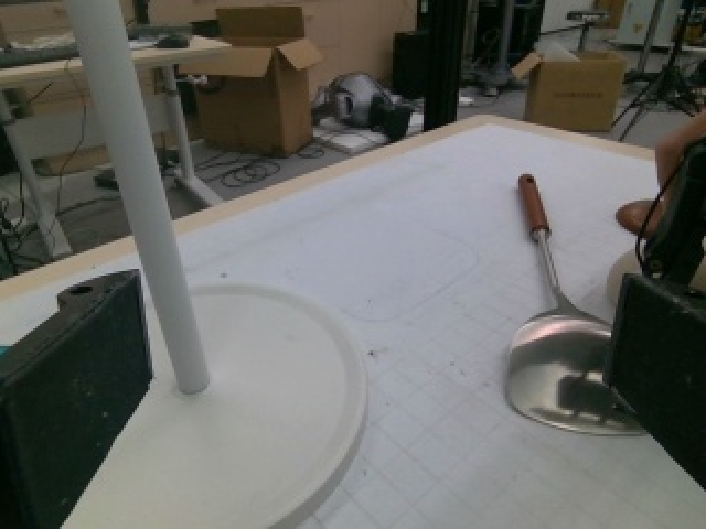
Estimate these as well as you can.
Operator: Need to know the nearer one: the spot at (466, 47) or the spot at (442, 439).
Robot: spot at (442, 439)
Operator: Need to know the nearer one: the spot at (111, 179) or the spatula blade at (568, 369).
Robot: spatula blade at (568, 369)
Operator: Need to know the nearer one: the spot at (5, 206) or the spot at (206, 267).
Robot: spot at (206, 267)
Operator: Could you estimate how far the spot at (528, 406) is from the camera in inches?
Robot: 11.1
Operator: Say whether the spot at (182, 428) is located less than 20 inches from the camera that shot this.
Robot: Yes
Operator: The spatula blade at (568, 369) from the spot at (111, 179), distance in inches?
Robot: 89.1
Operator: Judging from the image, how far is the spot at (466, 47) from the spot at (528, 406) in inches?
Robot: 154.9
